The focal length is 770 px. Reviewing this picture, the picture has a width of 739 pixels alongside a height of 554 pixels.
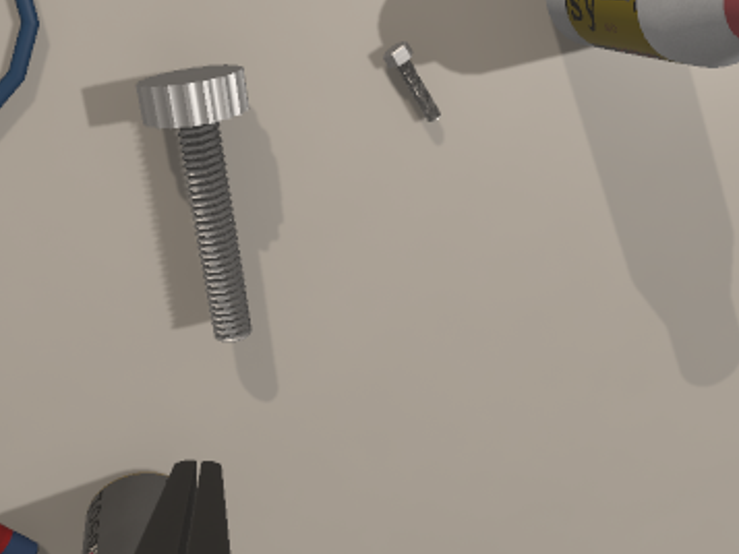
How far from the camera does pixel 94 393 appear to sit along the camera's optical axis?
0.319 metres

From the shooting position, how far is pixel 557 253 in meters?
0.353

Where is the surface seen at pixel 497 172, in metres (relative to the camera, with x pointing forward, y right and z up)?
(0.330, 0.052, 0.044)

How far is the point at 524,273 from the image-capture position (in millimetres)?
352

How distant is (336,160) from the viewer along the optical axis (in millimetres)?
309

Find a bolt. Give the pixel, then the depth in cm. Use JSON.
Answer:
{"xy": [208, 178], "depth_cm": 27.2}

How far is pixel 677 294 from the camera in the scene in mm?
377

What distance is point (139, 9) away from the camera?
0.268 m

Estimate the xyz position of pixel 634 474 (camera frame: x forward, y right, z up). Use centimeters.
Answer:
(41.4, 13.0, -9.8)

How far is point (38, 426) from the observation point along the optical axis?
1.045ft

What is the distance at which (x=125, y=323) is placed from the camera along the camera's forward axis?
311 mm
